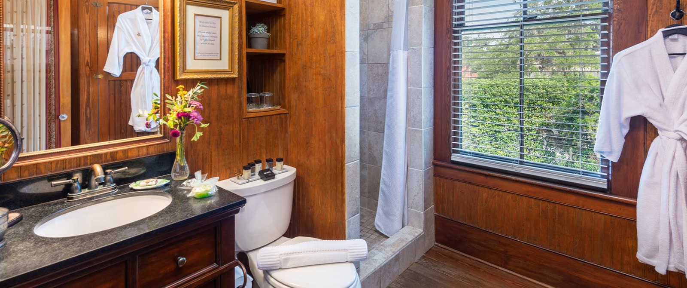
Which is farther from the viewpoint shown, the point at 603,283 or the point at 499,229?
the point at 499,229

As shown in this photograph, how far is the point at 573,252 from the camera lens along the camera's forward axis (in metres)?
2.25

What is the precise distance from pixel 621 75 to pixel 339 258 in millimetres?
1722

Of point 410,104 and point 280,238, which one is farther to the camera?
point 410,104

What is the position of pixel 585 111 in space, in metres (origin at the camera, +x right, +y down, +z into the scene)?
(1.39, -0.19, 2.16)

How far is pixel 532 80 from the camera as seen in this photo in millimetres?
2330

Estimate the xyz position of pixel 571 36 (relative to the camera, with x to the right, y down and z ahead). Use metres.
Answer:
(1.31, -0.62, 2.17)

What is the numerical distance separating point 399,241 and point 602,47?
166 centimetres

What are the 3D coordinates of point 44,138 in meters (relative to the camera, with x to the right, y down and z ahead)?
(-1.12, -0.02, 1.42)

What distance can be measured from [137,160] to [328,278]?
38.9 inches

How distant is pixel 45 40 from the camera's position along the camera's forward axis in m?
1.38

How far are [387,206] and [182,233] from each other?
5.88ft

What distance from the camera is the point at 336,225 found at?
2.12 meters

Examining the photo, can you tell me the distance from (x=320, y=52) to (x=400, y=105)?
875 mm

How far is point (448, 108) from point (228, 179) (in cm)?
161

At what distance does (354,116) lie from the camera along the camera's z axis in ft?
6.73

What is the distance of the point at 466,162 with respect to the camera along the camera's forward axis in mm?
2688

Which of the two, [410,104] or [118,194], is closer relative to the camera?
[118,194]

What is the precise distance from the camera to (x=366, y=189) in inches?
134

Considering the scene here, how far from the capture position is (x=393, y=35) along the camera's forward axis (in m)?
2.69

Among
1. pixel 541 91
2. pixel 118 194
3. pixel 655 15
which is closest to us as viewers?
pixel 118 194

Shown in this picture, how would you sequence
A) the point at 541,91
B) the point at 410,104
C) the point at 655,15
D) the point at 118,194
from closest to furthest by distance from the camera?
the point at 118,194 < the point at 655,15 < the point at 541,91 < the point at 410,104

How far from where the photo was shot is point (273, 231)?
2004 millimetres
